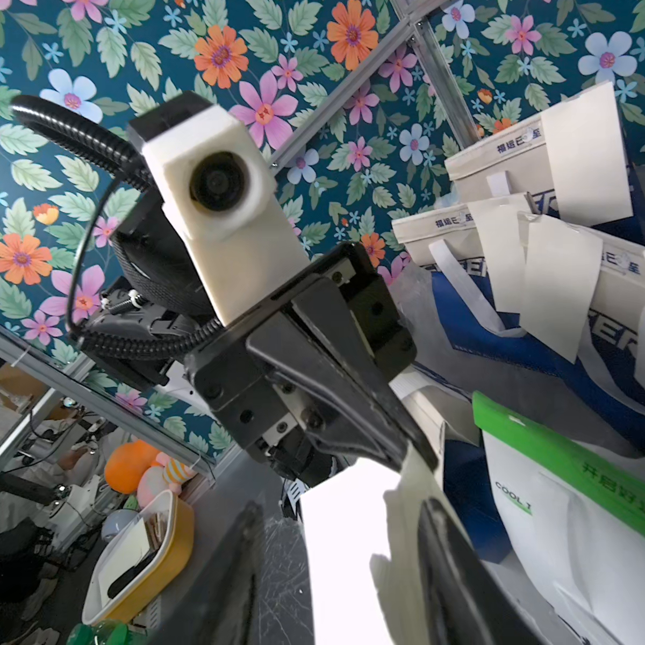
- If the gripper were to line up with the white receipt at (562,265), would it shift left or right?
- From the hand's current position, the white receipt at (562,265) is to the right.
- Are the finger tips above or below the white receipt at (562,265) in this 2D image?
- The finger tips appear below the white receipt at (562,265) in the 2D image.
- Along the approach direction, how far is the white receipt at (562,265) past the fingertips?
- Only counting the approach direction, the white receipt at (562,265) is forward of the fingertip plane by 9.9 in.
